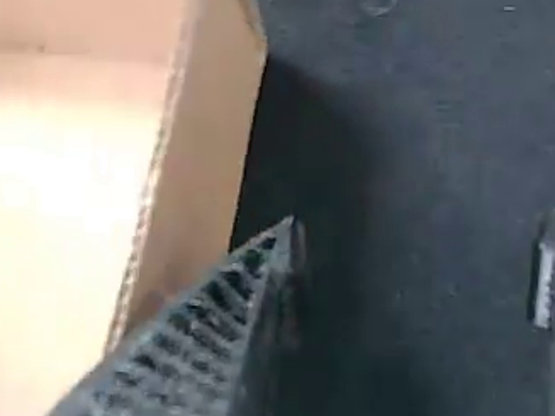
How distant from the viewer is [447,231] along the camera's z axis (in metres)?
0.165

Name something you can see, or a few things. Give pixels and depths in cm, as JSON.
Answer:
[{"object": "box wall", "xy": [204, 112], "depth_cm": 14.1}]

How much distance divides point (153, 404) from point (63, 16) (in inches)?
4.01

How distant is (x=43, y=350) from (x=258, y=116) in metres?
0.067

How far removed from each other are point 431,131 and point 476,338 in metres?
0.047

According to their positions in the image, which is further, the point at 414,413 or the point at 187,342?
the point at 414,413

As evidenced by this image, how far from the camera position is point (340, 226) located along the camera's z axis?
168 millimetres

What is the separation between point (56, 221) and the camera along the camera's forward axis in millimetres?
178

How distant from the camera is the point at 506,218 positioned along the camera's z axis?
16.4cm

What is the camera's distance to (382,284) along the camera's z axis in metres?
0.164

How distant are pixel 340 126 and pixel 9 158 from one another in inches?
2.97

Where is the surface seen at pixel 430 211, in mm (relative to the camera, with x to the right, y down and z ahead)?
(33, 1, 167)

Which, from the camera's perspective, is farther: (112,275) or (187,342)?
(112,275)

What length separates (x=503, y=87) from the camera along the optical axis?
0.172m

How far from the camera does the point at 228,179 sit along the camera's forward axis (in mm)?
161

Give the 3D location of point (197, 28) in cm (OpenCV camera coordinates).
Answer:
(-1.4, -3.1, 13.1)

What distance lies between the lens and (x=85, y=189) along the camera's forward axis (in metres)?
0.178
